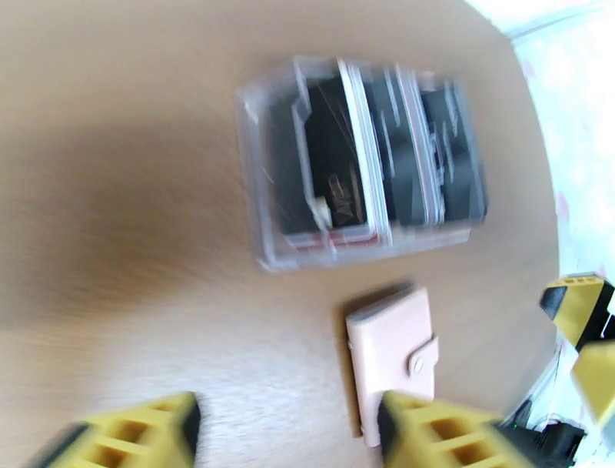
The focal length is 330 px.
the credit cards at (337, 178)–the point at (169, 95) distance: 11 cm
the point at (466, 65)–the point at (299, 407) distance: 41 cm
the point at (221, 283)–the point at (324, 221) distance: 7 cm
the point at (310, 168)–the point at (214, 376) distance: 12 cm
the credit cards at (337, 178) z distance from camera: 16 cm
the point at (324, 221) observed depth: 16 cm
